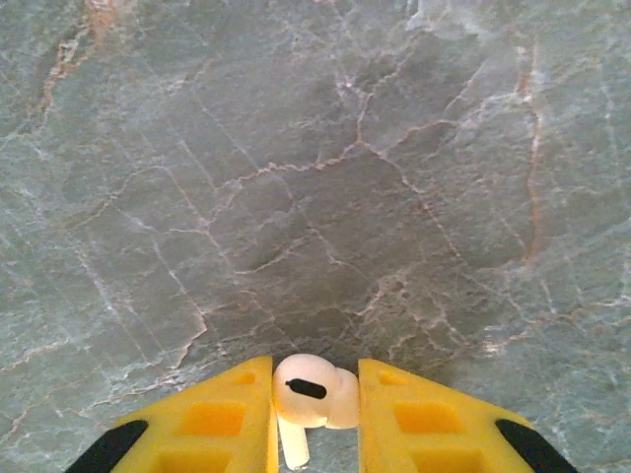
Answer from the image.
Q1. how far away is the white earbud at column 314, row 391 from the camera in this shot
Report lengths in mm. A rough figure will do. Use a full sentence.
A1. The camera is separated from the white earbud at column 314, row 391 by 85 mm.

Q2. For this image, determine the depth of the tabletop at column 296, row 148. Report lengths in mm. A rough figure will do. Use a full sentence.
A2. From the lens, the tabletop at column 296, row 148 is about 81 mm away.

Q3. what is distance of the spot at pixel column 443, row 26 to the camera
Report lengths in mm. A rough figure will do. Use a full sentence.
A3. Along the camera's viewing axis, the spot at pixel column 443, row 26 is 71 mm out.

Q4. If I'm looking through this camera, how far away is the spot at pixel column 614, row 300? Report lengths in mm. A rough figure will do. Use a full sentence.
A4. The distance between the lens and the spot at pixel column 614, row 300 is 80 mm.

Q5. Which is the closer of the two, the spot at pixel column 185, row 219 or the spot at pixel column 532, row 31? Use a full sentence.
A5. Of the spot at pixel column 532, row 31 and the spot at pixel column 185, row 219, the one nearer the lens is the spot at pixel column 532, row 31.

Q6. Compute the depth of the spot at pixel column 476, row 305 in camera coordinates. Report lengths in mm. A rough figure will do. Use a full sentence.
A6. The distance between the camera and the spot at pixel column 476, row 305 comes out to 85 mm.

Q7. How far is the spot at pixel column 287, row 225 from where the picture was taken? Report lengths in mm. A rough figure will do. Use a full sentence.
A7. The estimated depth of the spot at pixel column 287, row 225 from the camera is 86 mm.

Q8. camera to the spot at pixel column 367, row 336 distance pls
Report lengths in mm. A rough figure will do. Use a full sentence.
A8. The photo places the spot at pixel column 367, row 336 at a depth of 91 mm.

